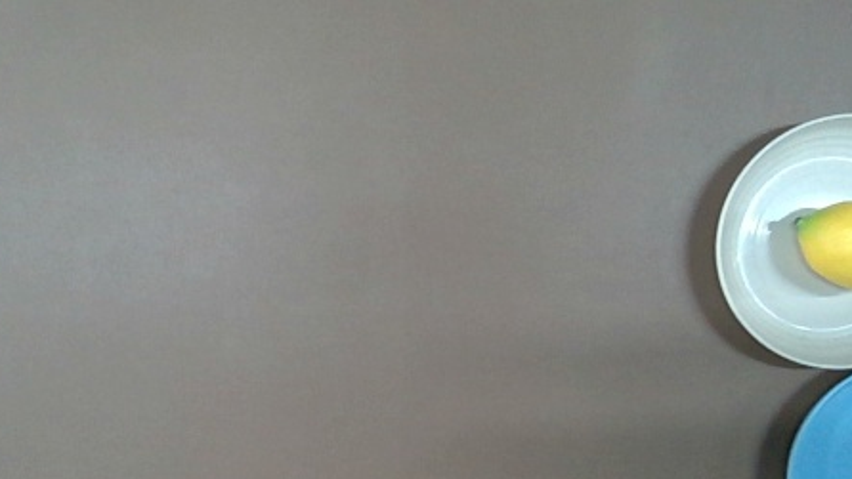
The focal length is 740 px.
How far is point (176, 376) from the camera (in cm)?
62.5
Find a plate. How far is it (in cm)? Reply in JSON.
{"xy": [841, 157], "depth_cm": 57.7}
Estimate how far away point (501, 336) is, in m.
0.612
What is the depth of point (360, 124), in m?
0.600
